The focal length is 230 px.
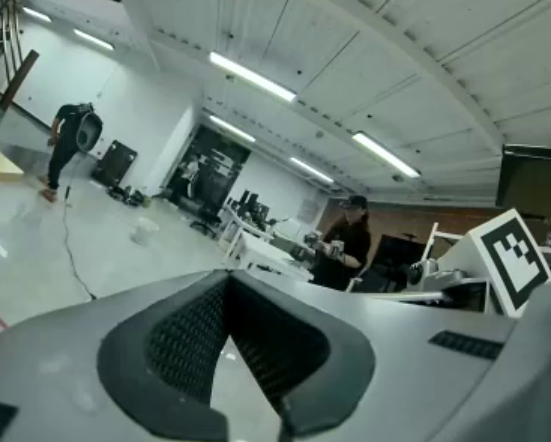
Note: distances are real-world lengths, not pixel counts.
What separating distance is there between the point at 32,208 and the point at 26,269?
969 mm

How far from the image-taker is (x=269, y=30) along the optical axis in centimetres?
203.0

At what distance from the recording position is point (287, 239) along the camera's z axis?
4.479m

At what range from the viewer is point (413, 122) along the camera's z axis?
2.743 meters

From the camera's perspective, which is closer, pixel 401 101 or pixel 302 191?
pixel 401 101

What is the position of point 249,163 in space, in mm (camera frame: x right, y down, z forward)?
(-571, -1330, 5174)

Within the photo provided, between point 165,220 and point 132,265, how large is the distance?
2348 millimetres

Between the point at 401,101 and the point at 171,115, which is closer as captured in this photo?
the point at 401,101

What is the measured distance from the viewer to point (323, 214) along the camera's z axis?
19.364ft

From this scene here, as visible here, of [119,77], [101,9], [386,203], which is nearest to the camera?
[101,9]

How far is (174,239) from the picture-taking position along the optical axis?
11.533 feet

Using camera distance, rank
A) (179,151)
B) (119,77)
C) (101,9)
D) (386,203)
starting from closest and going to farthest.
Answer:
1. (101,9)
2. (119,77)
3. (179,151)
4. (386,203)

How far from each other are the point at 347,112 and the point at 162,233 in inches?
135.80

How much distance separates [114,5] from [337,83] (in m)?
4.238

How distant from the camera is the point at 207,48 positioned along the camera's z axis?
107.99 inches

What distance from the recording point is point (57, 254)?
1277 millimetres

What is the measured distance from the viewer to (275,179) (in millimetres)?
5437

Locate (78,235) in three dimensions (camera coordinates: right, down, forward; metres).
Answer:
(-1.823, 0.244, 1.710)

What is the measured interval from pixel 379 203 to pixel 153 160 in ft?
17.693

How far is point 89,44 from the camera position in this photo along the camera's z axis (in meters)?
2.959

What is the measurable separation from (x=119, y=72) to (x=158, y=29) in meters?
1.685

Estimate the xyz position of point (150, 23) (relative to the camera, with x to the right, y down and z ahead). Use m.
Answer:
(-1.877, -3.077, 2.347)

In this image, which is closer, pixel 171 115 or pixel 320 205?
pixel 171 115
